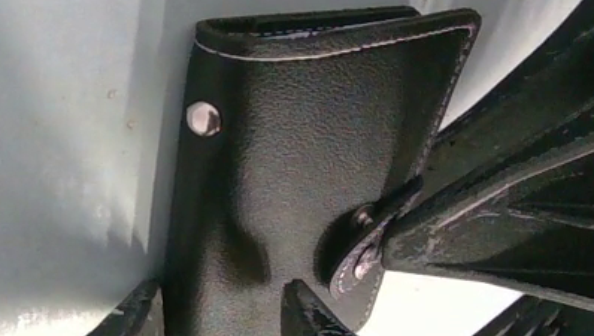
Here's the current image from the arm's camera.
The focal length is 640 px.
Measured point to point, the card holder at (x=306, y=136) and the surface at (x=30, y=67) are 6 cm apart.
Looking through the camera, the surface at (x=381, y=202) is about 17 cm away.
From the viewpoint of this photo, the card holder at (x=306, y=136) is 13 cm away.
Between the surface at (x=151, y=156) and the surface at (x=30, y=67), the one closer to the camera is the surface at (x=30, y=67).
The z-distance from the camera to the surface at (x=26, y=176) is 11 cm.
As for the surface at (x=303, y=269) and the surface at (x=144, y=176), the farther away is the surface at (x=303, y=269).
